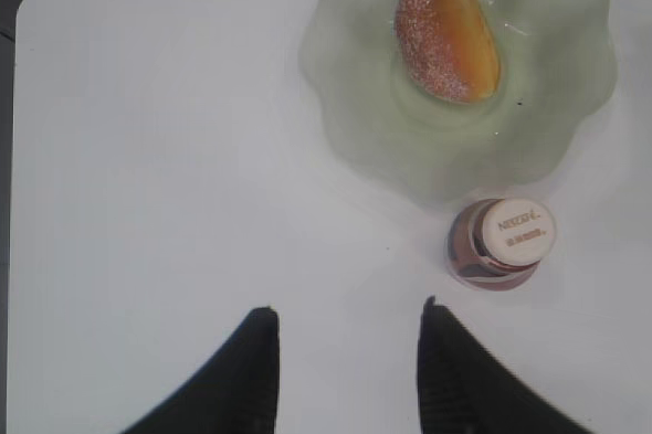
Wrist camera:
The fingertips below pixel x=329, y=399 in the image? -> No.
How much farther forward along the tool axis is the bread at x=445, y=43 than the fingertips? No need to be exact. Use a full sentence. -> Depth-wise, along the approach, the bread at x=445, y=43 lies in front of the fingers by 29 cm.
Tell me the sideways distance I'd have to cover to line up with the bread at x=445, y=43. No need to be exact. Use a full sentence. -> I need to move sideways to line up with the bread at x=445, y=43, and the move is 7 cm right.
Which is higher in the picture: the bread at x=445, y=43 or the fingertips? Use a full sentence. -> In the picture, the bread at x=445, y=43 appears higher than the fingertips.
